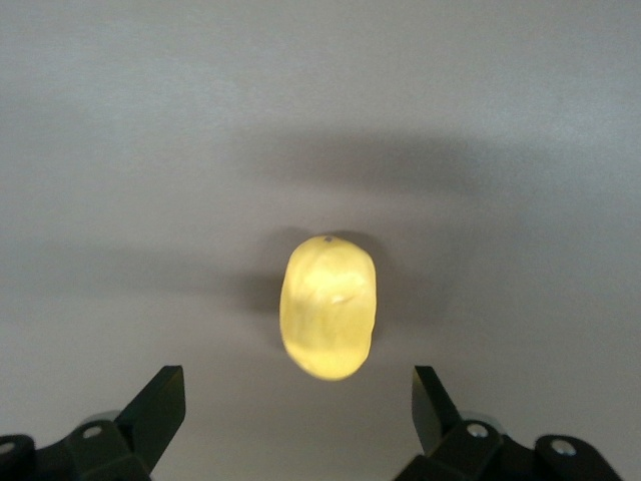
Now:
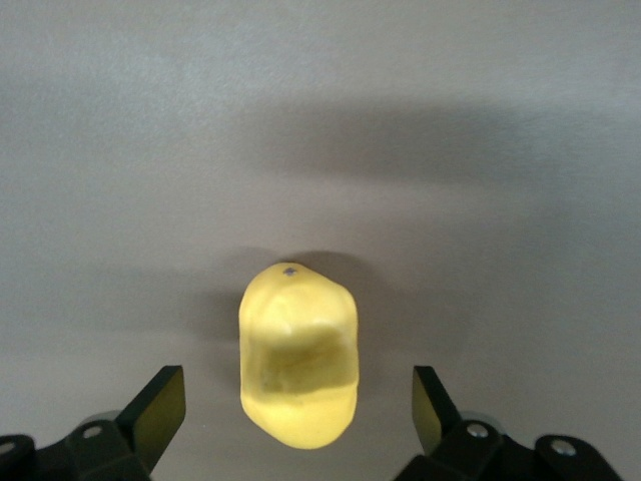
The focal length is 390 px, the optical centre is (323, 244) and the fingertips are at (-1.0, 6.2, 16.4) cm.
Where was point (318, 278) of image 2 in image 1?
[350, 244]
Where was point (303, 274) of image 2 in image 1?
[339, 241]
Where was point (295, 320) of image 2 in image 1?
[336, 272]
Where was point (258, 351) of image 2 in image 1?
[307, 299]
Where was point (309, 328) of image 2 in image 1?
[347, 280]
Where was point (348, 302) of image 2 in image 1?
[370, 264]
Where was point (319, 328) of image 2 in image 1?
[354, 280]
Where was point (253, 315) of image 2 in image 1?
[302, 269]
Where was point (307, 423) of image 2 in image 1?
[336, 356]
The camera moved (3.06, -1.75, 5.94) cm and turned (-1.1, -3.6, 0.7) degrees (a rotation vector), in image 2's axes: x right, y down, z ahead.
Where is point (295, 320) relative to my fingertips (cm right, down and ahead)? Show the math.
In image 1: (336, 272)
Lens distortion: small
Without the rotation = (336, 272) rotated by (1.1, 3.6, -0.7) degrees = (361, 264)
Shift in x = 361 - 295 = 66 px
Pixels from centre = 361 - 323 = 38 px
Depth = (focal length * move right - pixels from centre * move ahead) / shift = (390 * 3.06 - 38 * 5.94) / 66 = (1193.4 - 225.72) / 66 = 967.68 / 66 = 14.7 cm
Right of the camera = (x - centre x) * depth / focal length = (295 - 323) * 14.7 / 390 = -1.1 cm
Down from the camera = (y - centre y) * depth / focal length = (320 - 244) * 14.7 / 390 = 2.9 cm
Offset = (right, down, depth) - fingertips = (-1.1, 2.9, 14.7) - (-1.0, 6.2, 16.4) = (-0.1, -3.3, -1.7) cm
Between the fingers? no
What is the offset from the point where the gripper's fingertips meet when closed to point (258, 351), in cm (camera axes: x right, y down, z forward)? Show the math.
In image 1: (307, 299)
Lens distortion: small
Without the rotation = (307, 299) rotated by (1.1, 3.6, -0.7) degrees = (332, 291)
Shift in x = 332 - 258 = 74 px
Pixels from centre = 332 - 323 = 9 px
Depth = (focal length * move right - pixels from centre * move ahead) / shift = (390 * 3.06 - 9 * 5.94) / 74 = (1193.4 - 53.46) / 74 = 1139.94 / 74 = 15.4 cm
Right of the camera = (x - centre x) * depth / focal length = (258 - 323) * 15.4 / 390 = -2.6 cm
Down from the camera = (y - centre y) * depth / focal length = (351 - 244) * 15.4 / 390 = 4.2 cm
Offset = (right, down, depth) - fingertips = (-2.6, 4.2, 15.4) - (-1.0, 6.2, 16.4) = (-1.6, -2.0, -1.0) cm
Between the fingers? no
